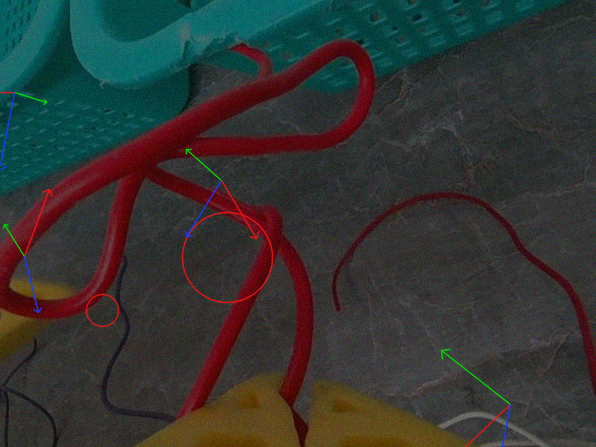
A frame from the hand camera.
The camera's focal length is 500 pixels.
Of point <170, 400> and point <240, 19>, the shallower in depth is point <240, 19>.
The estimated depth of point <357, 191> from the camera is 21 centimetres.
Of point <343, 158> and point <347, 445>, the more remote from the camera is point <343, 158>.
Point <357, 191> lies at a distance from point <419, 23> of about 7 centimetres.
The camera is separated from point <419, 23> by 17 centimetres.
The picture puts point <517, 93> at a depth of 19 centimetres.
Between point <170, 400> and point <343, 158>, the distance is 14 centimetres.
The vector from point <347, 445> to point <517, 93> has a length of 16 centimetres.
